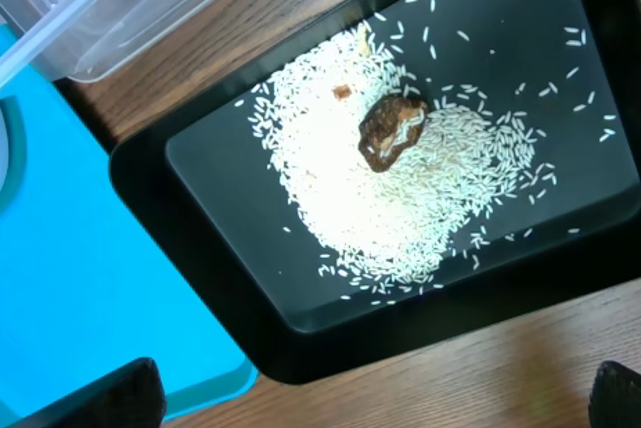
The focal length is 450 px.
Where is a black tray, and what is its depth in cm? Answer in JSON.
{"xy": [309, 334], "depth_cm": 32.7}
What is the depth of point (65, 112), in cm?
27.5
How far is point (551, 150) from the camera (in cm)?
24.6
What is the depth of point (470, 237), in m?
0.276
